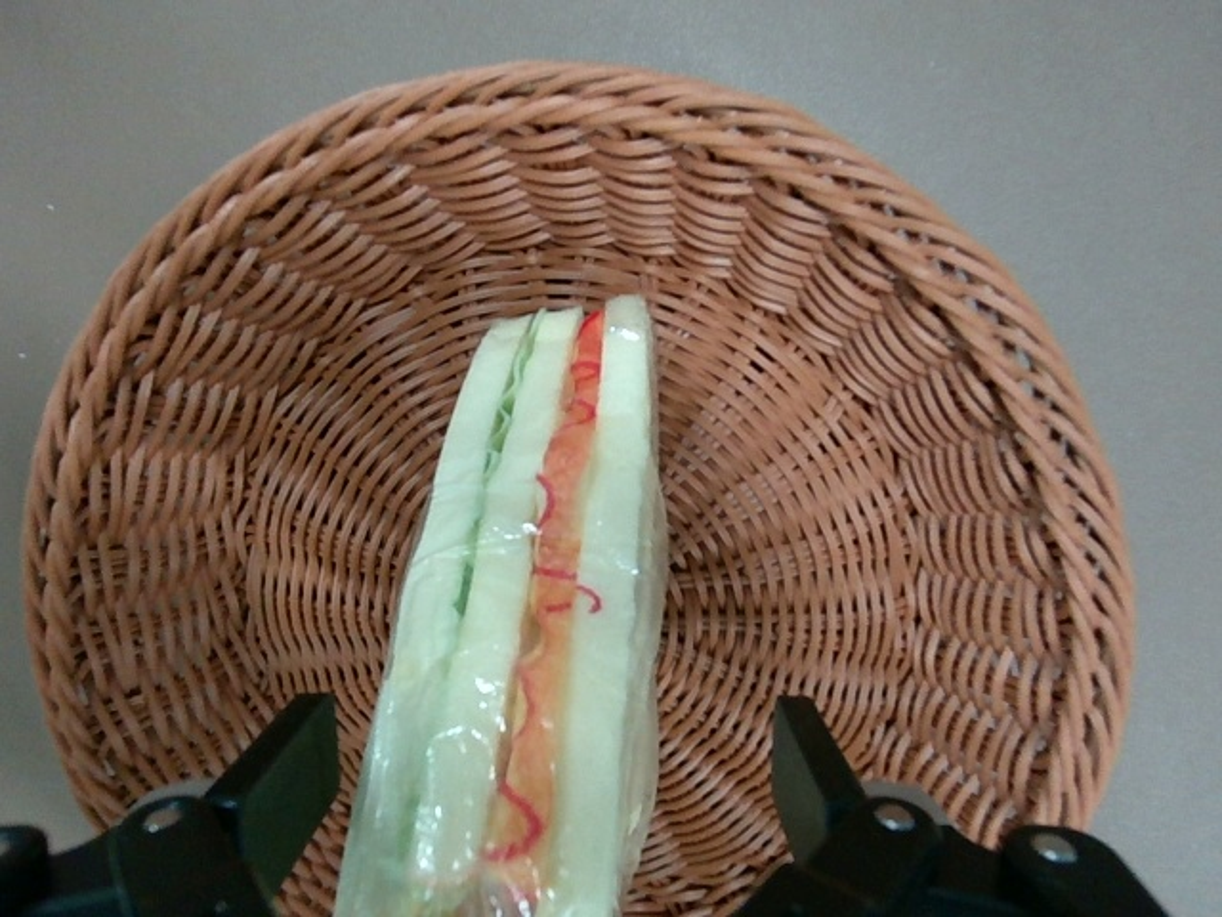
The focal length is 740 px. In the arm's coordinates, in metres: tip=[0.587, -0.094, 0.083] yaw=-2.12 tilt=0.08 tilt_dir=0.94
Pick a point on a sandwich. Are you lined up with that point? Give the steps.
Sandwich: pixel (533, 631)
Spot straight below the gripper: (561, 705)
Error right in the picture ≈ -0.003 m
Error up in the picture ≈ 0.023 m
Picture right, in the arm's axes = (cos(yaw), sin(yaw)) = (cos(-2.12), sin(-2.12)) = (-0.522, -0.853)
Picture up, in the arm's axes = (-sin(yaw), cos(yaw)) = (0.853, -0.522)
Move = error right · picture right + error up · picture up = -0.003 · (-0.522, -0.853) + 0.023 · (0.853, -0.522) = (0.021, -0.009) m
Target = tip + move = (0.587, -0.094) + (0.021, -0.009) = (0.608, -0.103) m
Distance to move = √(0.021² + (-0.009)²) = 0.023 m
Lined up (within 0.02 m)? 0.023 ≥ 0.02, so no
